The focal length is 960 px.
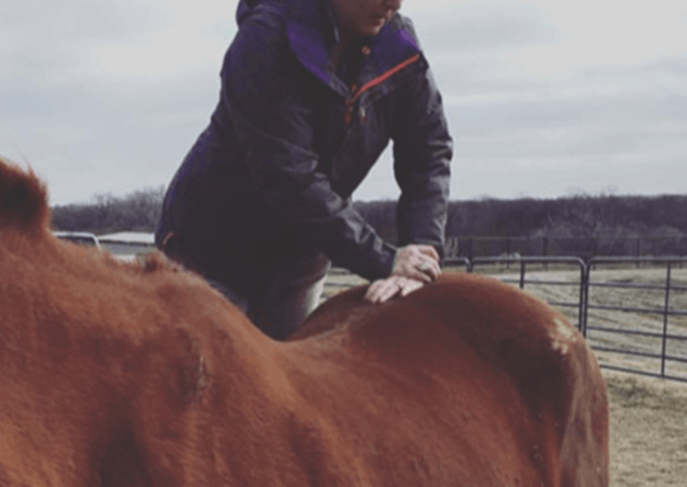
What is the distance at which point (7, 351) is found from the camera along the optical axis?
44.8 inches

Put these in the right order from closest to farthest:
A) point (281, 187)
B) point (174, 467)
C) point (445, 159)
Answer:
1. point (174, 467)
2. point (281, 187)
3. point (445, 159)

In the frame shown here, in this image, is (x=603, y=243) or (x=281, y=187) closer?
(x=281, y=187)

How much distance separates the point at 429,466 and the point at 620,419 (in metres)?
7.91

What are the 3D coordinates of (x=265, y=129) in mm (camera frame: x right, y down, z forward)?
(-171, -251, 2106)

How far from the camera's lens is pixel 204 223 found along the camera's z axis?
2.37 m

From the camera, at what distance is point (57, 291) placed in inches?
48.0

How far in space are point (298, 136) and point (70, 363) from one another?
1051 mm

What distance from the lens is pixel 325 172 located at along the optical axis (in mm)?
2321

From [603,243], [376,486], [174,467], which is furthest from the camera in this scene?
[603,243]

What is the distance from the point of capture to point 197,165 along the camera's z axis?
238 centimetres

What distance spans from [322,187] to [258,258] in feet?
1.17

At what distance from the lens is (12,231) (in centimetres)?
122

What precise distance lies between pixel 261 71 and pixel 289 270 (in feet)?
1.89

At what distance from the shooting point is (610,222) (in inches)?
2122

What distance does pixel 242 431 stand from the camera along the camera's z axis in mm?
1340

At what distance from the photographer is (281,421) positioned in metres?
1.42

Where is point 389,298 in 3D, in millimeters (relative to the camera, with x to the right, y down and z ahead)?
(106, 126, 2211)

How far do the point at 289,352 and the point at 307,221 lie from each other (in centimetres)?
51

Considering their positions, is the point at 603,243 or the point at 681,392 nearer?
the point at 681,392

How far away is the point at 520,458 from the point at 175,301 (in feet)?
3.16

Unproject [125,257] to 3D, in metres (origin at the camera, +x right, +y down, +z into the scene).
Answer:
(-0.35, 0.02, 1.52)

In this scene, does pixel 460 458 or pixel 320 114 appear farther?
pixel 320 114
